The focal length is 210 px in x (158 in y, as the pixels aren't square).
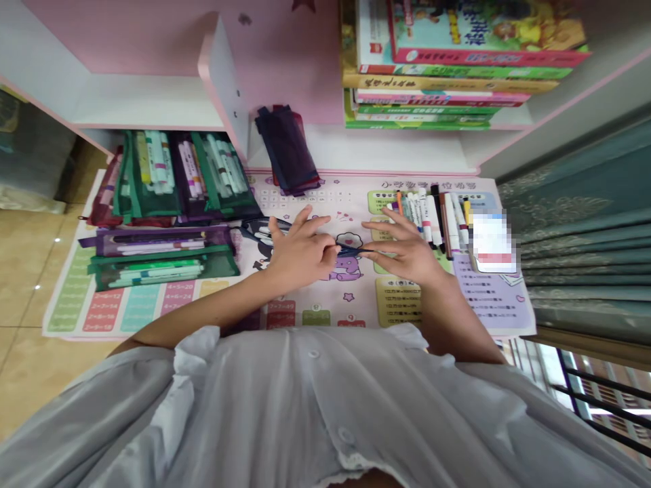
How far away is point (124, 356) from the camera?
202 millimetres

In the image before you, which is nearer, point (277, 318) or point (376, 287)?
point (277, 318)

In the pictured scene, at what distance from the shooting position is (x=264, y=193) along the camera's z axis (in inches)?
16.03

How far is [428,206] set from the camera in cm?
40.6

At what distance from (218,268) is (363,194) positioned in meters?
0.337

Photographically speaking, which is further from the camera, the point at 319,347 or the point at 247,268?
the point at 247,268

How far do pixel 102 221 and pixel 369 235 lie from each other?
1.591ft

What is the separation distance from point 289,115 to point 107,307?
56.8 cm

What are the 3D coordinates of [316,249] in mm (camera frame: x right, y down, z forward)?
(-12, 10, 259)

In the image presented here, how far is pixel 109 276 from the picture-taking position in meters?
0.311

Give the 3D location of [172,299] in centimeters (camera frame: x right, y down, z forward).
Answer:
(-25.8, 12.5, 32.9)

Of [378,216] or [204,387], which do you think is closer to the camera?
[204,387]

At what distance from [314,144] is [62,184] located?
1272 mm

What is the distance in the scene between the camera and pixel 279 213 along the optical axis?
40.1 cm

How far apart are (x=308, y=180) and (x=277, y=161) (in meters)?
0.079

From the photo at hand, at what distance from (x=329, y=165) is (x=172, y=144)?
294 millimetres

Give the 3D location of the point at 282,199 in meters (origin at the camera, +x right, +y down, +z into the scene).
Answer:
(-0.086, -0.117, 0.411)

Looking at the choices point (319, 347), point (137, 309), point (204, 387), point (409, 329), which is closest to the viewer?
point (204, 387)

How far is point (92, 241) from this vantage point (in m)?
0.320

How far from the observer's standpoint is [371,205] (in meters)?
0.432

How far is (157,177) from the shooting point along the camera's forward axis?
310 mm

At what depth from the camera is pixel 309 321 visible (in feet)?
1.159

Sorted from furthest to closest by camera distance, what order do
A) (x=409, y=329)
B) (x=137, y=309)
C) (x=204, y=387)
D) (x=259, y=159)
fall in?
(x=259, y=159)
(x=137, y=309)
(x=409, y=329)
(x=204, y=387)
